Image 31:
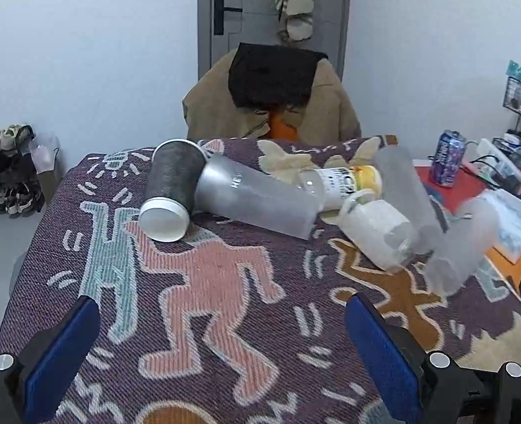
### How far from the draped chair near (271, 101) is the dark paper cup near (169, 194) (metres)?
About 0.731 meters.

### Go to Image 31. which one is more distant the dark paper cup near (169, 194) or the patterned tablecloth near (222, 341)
The dark paper cup.

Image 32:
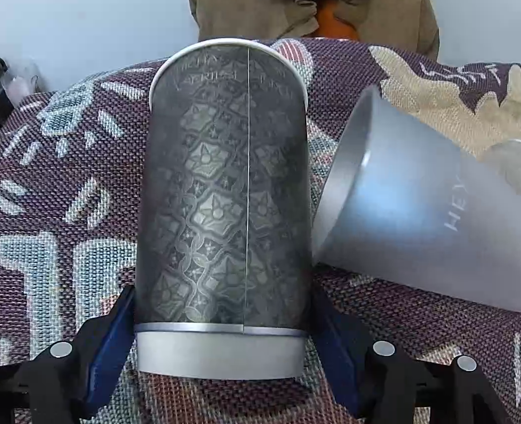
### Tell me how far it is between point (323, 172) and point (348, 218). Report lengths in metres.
About 0.092 meters.

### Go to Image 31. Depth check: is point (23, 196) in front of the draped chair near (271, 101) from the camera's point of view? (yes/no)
No.

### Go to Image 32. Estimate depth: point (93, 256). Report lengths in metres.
About 0.152 meters.

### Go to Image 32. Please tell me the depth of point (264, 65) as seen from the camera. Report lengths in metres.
About 0.123 meters.

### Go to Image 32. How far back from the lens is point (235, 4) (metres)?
About 0.613 meters.

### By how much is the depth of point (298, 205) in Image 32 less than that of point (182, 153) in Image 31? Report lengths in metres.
0.306 meters.

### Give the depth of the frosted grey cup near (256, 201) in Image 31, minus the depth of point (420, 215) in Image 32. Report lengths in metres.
0.288 meters.

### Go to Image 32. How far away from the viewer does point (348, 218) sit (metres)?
About 0.103 meters.

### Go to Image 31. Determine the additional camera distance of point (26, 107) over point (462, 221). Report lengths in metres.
About 0.968 meters.

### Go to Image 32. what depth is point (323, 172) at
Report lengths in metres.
About 0.191 meters.

